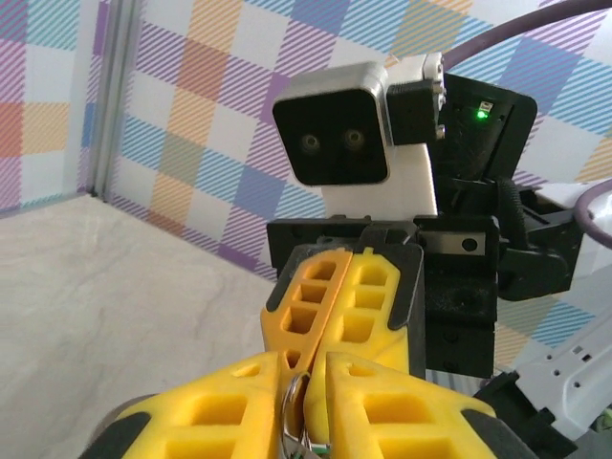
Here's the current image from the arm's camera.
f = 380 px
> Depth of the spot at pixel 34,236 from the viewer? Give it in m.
0.567 m
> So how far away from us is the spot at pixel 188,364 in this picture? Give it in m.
0.458 m
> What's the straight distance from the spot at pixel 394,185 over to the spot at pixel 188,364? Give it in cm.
39.2 cm
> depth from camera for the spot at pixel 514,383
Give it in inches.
15.2 in
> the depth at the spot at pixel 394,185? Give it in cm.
16.0 cm
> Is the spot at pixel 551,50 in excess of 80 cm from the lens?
no
